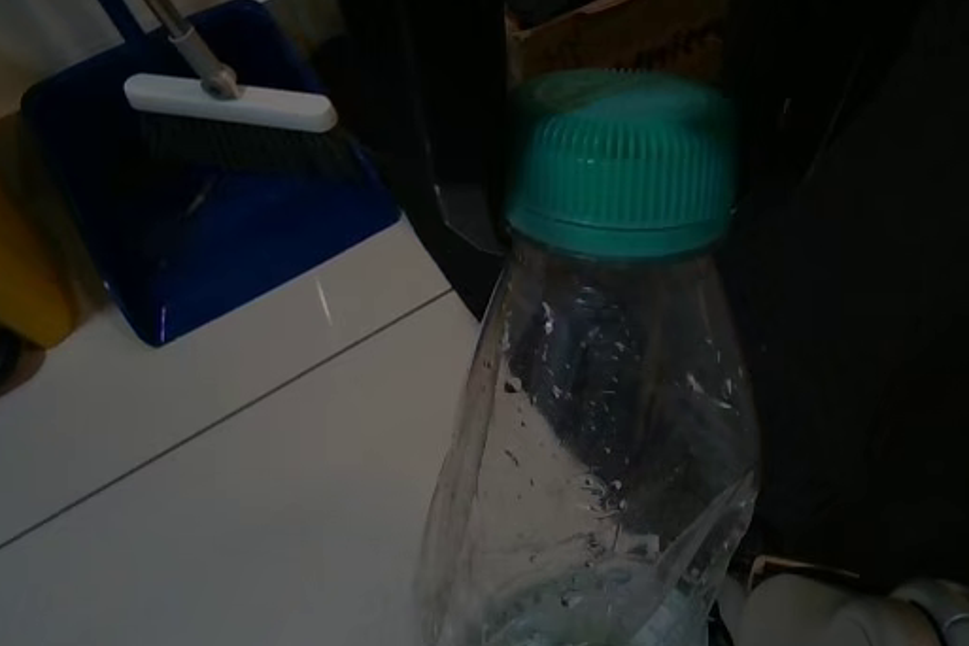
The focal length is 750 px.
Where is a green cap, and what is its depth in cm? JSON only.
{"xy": [624, 172], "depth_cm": 7.5}
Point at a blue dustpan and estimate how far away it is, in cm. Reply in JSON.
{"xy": [187, 242], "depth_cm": 74.7}
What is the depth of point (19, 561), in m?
0.595
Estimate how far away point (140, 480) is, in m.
0.629
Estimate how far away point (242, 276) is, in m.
0.728
